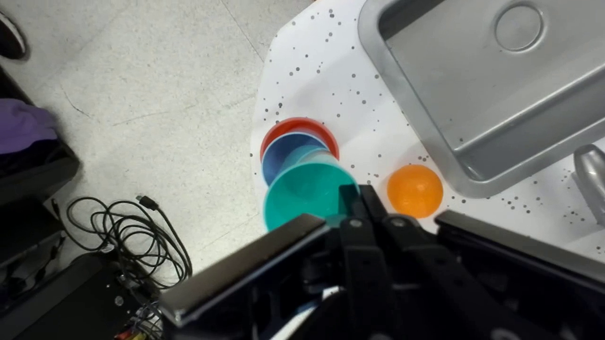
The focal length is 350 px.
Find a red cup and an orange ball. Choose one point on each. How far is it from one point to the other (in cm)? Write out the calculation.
Red cup: at (298, 123), depth: about 25.2 cm
Orange ball: at (415, 191), depth: about 25.8 cm
Gap across the image: about 10.1 cm
Depth gap = 25.8 - 25.2 = 0.6 cm
Distance = sqrt(gap across the image^2 + depth gap^2) = sqrt(10.1^2 + 0.6^2) = 10.1 cm
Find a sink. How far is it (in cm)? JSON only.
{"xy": [453, 95], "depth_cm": 32.6}
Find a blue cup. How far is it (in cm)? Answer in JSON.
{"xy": [279, 156], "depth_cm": 23.4}
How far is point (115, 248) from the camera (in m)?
0.993
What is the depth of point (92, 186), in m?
0.967
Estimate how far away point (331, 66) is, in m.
0.275
